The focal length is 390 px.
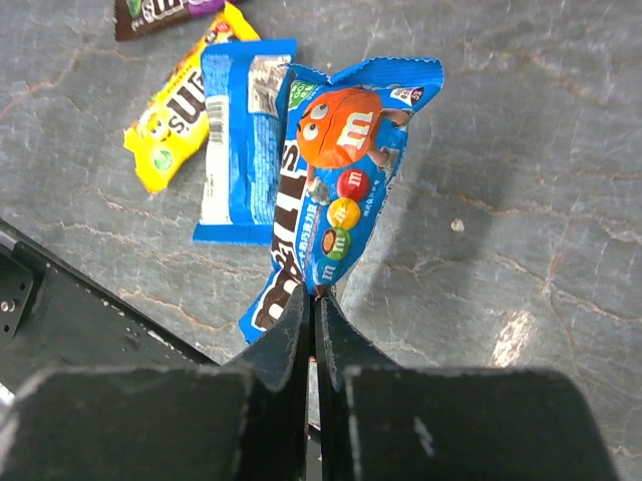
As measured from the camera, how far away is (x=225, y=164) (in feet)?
0.823

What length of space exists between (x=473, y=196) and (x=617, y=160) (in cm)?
7.2

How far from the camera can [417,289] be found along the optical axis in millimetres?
230

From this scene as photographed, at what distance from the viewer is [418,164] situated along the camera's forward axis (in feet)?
0.774

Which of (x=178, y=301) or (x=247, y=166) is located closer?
(x=247, y=166)

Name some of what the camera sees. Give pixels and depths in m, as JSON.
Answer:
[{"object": "glossy blue candy bag", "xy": [338, 190], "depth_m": 0.122}]

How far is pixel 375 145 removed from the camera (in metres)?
0.121

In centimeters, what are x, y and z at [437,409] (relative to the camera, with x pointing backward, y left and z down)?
(-3.2, -1.0, 1.4)

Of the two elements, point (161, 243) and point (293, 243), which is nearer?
point (293, 243)

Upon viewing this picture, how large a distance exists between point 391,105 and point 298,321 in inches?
2.81

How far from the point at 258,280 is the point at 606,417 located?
208 millimetres

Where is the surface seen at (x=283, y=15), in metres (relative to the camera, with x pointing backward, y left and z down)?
(-0.277, 0.026, -0.161)

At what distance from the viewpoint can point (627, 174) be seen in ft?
0.653

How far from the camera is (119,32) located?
0.313m

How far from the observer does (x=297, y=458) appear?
6.5 centimetres

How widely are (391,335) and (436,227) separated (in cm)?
6.9

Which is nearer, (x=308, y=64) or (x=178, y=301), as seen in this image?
(x=308, y=64)

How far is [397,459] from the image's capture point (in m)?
0.029
